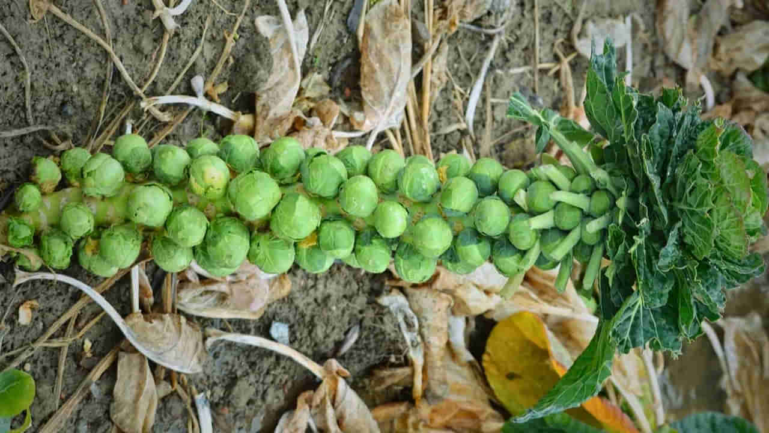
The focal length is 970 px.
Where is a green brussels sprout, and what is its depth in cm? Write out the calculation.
Location: (254, 194)
Opposite edges: (227, 194), (282, 194)
Size in the image = 282 − 227 = 55 px
Actual size ≈ 3.2 cm
Depth = focal length × actual size ÷ size in the image = 970 × 3.2 ÷ 55 = 56.4 cm
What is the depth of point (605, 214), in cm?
56.4
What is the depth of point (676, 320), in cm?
57.4
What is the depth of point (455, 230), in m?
0.588
